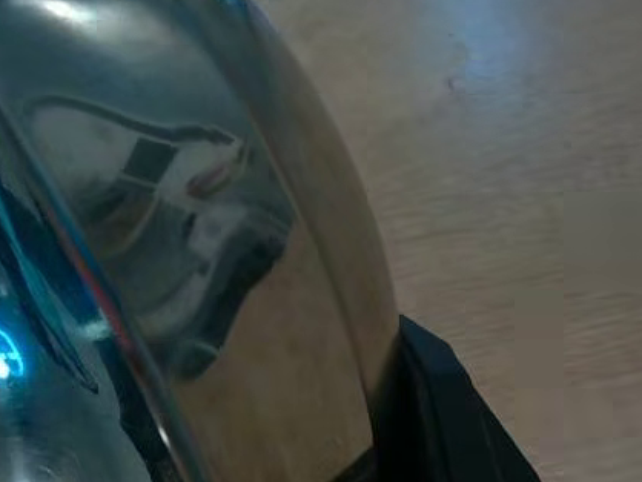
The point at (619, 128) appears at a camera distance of 18.4cm.
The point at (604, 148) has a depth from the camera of 18.1cm.
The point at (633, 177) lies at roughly 17.0cm from the camera.
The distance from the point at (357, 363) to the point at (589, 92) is 16.3cm.
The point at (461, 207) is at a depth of 18.7cm.
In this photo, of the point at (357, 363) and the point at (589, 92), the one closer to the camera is the point at (357, 363).
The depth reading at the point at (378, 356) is 7.2cm.
